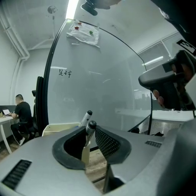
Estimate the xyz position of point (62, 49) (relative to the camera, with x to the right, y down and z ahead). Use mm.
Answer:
(-150, -213, 179)

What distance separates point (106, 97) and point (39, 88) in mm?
275

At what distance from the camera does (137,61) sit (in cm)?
60.7

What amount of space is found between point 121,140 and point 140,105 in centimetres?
57.5

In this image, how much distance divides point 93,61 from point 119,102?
0.870ft

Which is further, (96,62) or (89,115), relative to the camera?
(96,62)

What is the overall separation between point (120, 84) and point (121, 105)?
13.0 cm

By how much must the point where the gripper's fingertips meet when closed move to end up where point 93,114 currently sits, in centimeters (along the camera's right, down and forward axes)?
(-1.3, 1.7, 12.7)

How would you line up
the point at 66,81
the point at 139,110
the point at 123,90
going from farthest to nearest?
the point at 139,110 > the point at 123,90 > the point at 66,81

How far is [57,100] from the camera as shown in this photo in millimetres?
170

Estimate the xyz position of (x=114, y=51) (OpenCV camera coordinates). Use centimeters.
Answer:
(13.7, -35.3, 36.3)

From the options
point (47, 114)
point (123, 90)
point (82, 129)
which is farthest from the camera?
point (123, 90)

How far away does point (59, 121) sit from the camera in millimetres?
167

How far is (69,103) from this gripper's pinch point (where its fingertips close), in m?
0.130

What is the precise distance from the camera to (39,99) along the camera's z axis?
130 mm

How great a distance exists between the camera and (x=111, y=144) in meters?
0.067

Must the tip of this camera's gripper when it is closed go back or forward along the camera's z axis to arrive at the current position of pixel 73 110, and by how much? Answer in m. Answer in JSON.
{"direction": "forward", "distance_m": 0.086}

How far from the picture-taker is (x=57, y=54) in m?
0.169

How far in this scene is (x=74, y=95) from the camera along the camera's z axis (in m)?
0.202

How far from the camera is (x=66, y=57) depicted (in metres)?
0.191

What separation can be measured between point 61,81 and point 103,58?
0.253 metres

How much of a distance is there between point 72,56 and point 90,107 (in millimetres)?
235

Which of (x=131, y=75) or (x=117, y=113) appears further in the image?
(x=131, y=75)

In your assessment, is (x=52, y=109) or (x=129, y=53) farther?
(x=129, y=53)

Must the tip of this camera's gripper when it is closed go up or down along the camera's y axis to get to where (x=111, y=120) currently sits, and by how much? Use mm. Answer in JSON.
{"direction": "down", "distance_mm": 62}

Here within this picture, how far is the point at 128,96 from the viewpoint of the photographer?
0.385 m

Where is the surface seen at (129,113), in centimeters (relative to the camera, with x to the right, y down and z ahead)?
(23.0, 11.3, 38.6)
